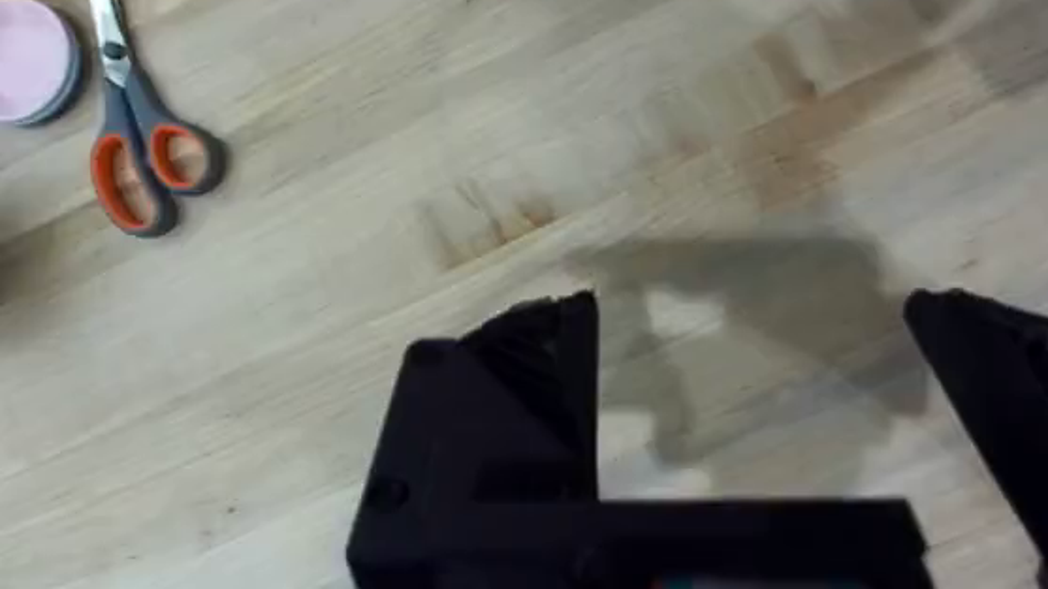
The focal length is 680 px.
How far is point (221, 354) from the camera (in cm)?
41.5
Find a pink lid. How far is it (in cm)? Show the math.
Pixel: (29, 59)
Opposite edges: (43, 2), (43, 123)
Size in pixels = 123 − 2 = 121 px
Actual size ≈ 7.5 cm
Depth = focal length × actual size / size in pixels = 680 × 7.5 / 121 = 42.1 cm
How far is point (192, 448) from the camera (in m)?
0.412
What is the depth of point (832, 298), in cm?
38.3
